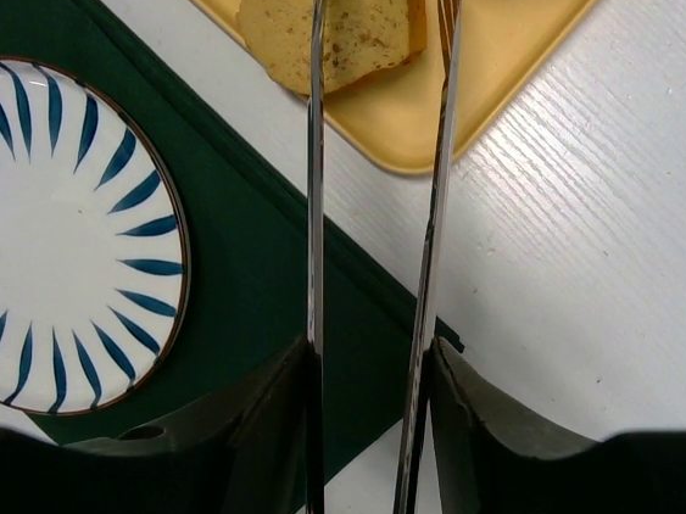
Using the plate at x=95, y=250 as the anchor, say whether the bread is right or left of it in the image.
Answer:
Right.
Hey, if I nudge the gripper 5.4 centimetres forward, are the fingertips going to end up past the bread?
Answer:
No.
which way does the plate at x=95, y=250 move in the image to get to the bread, up or down?
Answer:
Up.
Can you tell me whether moving the gripper 20 centimetres forward would leave its fingertips short of the plate at x=95, y=250?
Answer:
No.
